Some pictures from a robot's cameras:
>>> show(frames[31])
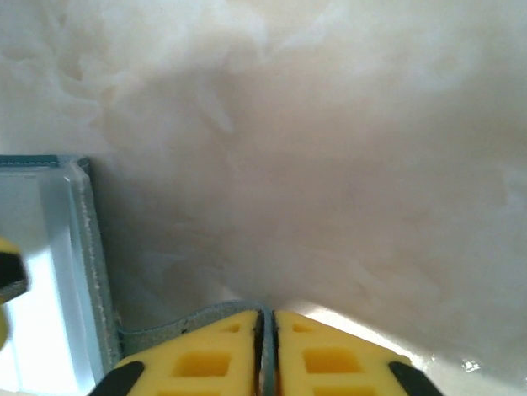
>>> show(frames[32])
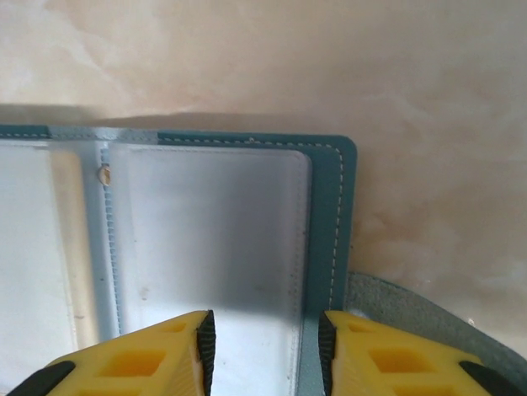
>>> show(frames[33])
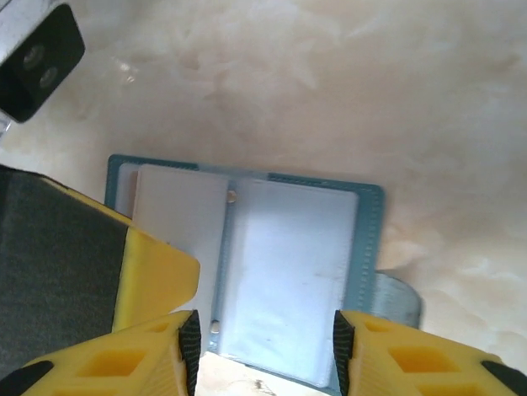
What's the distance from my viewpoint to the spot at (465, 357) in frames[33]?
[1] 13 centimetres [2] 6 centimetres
[2] 6 centimetres
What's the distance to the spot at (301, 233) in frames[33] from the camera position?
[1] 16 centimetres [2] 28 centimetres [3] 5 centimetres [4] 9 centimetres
[1] 16 centimetres
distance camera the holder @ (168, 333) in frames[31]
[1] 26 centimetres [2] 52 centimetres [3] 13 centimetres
[3] 13 centimetres
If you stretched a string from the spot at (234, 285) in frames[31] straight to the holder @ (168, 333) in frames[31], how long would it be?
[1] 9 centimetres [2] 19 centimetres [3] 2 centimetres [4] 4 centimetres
[4] 4 centimetres
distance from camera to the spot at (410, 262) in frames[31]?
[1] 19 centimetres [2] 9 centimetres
[2] 9 centimetres
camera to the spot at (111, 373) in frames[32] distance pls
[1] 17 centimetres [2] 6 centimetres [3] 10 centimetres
[2] 6 centimetres
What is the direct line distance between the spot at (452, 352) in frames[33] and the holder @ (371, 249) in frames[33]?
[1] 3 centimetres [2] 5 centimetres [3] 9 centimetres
[3] 9 centimetres
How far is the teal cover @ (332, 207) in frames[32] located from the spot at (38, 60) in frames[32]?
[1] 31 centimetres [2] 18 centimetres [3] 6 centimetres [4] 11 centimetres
[4] 11 centimetres
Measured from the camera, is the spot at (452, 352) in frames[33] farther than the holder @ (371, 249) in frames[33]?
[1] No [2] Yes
[1] No
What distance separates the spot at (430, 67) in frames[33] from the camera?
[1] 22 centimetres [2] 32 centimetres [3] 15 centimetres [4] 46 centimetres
[3] 15 centimetres
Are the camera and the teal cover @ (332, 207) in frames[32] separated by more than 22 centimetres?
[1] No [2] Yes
[1] No
